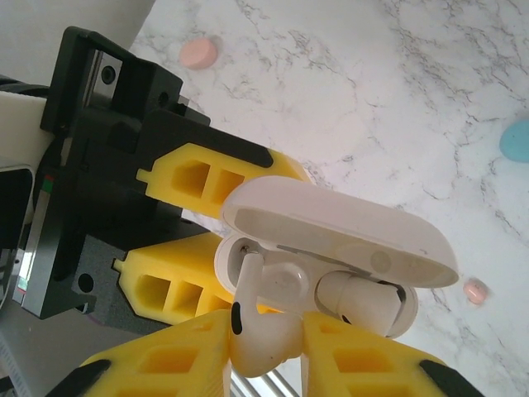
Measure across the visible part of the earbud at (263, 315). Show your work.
Actual size ≈ 1.8 cm
Edges: (230, 315), (297, 315)
Apparent size = 297 - 230 = 67 px
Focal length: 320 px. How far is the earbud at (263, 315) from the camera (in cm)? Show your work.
Depth = focal length * actual size / apparent size = 320 * 1.8 / 67 = 8.6 cm
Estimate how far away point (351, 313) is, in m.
0.09
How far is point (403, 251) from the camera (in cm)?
7.2
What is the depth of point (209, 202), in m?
0.10
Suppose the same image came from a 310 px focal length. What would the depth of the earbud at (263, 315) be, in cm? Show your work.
Depth = focal length * actual size / apparent size = 310 * 1.8 / 67 = 8.3 cm
